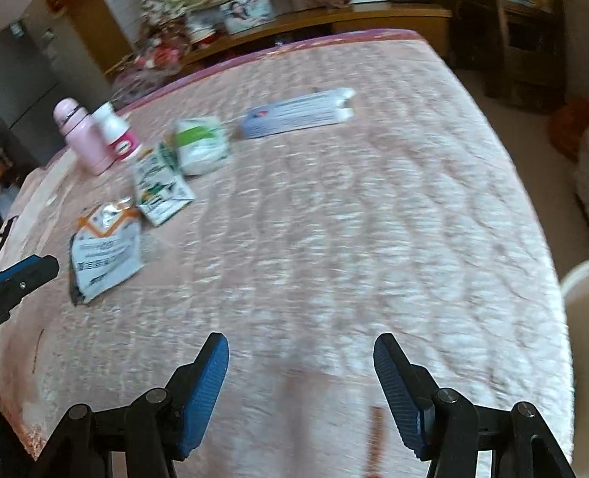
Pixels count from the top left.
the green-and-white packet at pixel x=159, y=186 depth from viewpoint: 0.242 m
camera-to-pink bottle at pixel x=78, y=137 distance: 0.372 m
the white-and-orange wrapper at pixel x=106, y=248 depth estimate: 0.247 m
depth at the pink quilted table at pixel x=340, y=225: 0.202 m
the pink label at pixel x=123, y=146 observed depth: 0.393 m
